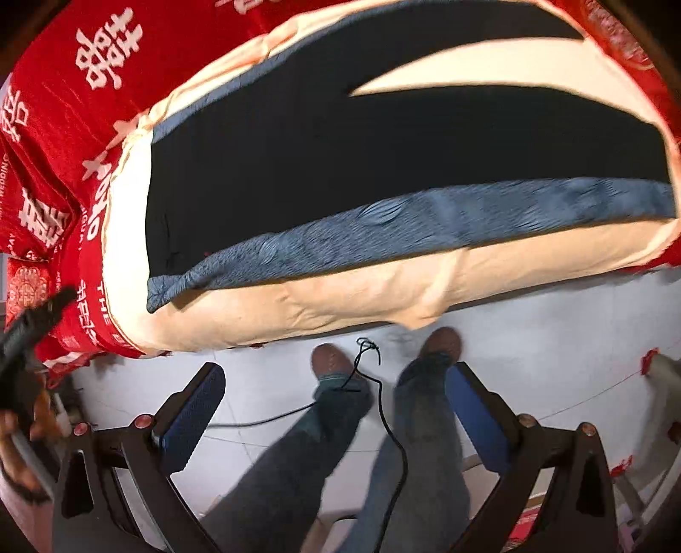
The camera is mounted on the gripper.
[request] Give me the depth of the spot at pixel 373,405.
[reply] 78.2 cm
[request] For the log: distance between the spot at pixel 550,364 and the spot at pixel 125,286?
[reply] 115.3 cm
[request] Between the spot at pixel 550,364 and the spot at pixel 451,264, what's closest to the camera?
[reply] the spot at pixel 451,264
[request] How do the spot at pixel 301,224 and the spot at pixel 125,286 compare, which is closer to the camera?
[reply] the spot at pixel 301,224
